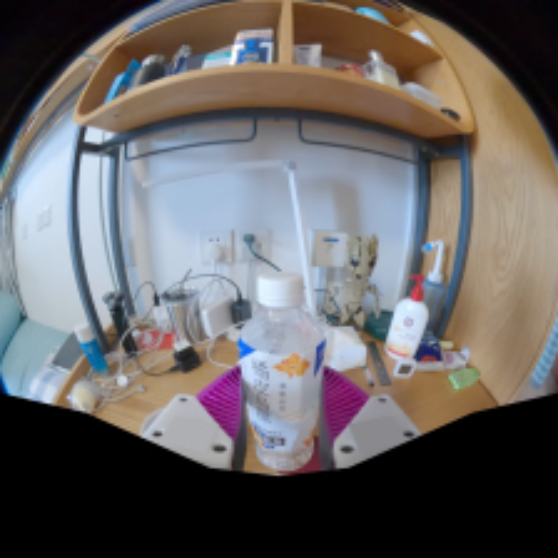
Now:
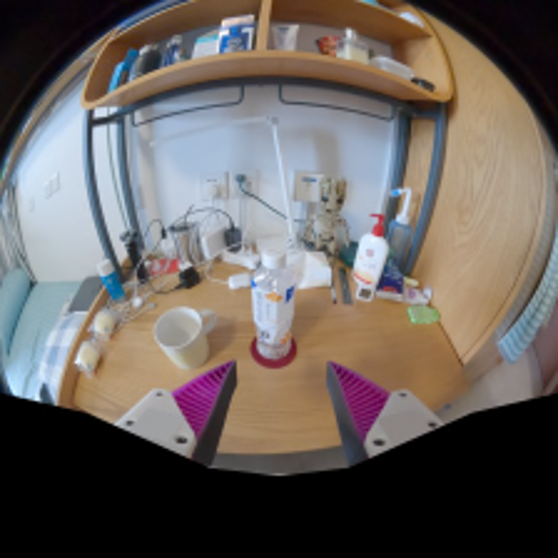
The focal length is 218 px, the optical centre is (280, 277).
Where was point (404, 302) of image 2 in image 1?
[445, 369]
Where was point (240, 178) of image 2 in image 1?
[249, 238]
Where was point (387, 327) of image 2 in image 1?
[432, 402]
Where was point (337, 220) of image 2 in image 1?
[367, 287]
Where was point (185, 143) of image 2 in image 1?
[185, 191]
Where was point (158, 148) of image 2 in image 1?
[153, 194]
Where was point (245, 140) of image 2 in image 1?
[255, 192]
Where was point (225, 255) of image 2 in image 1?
[231, 333]
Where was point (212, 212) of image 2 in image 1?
[215, 280]
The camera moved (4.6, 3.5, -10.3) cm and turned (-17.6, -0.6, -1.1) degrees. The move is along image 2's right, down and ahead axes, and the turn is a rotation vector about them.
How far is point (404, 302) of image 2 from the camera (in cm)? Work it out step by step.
In image 1: (445, 369)
Lens distortion: too large to triangulate
Depth by eye ≈ 48.4 cm
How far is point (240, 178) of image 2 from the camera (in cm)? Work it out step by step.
In image 1: (249, 238)
Lens distortion: too large to triangulate
Depth by eye ≈ 55.5 cm
